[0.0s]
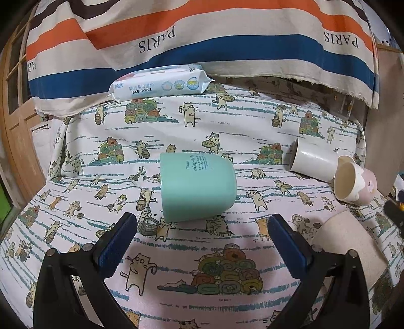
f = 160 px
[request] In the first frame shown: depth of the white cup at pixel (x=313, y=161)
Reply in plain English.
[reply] I'd estimate 0.273m.
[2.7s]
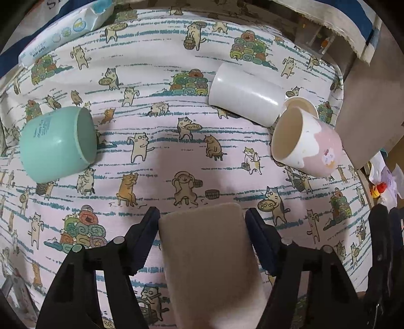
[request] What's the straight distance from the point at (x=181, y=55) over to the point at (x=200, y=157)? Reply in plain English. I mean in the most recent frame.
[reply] Estimated: 0.176m.
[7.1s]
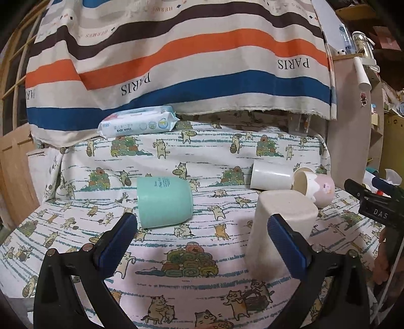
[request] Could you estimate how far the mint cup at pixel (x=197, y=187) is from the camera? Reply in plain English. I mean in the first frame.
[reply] It's 0.166m away.
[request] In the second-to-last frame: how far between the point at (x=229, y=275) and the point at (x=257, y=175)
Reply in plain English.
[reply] Straight line: 0.144m.
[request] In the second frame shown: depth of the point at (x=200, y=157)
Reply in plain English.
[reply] 0.203m, roughly.
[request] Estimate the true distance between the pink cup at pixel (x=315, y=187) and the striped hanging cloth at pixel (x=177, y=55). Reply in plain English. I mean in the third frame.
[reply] That's roughly 0.488m.
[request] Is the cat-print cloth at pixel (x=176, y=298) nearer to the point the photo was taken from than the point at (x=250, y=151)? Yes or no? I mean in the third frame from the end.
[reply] yes
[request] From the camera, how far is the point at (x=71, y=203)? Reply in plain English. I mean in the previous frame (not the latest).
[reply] That's 0.142m.
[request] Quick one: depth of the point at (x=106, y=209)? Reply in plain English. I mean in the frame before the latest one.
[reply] Approximately 0.149m.
